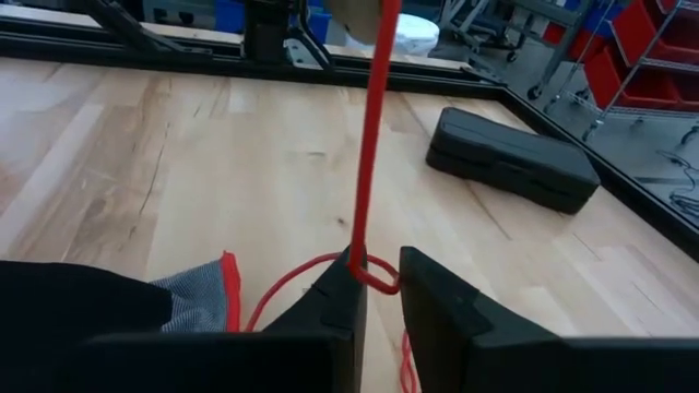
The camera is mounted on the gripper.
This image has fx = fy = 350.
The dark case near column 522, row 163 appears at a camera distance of 32.9cm.
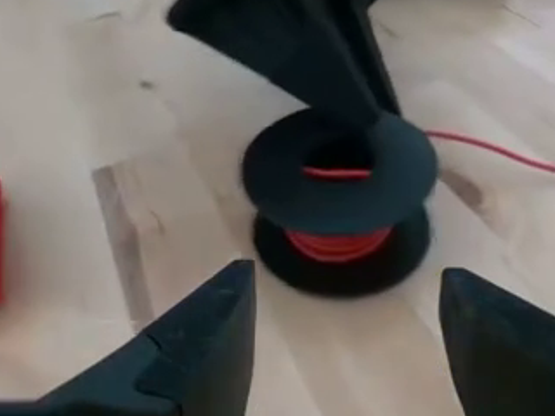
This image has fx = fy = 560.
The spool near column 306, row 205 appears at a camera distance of 17.9cm.
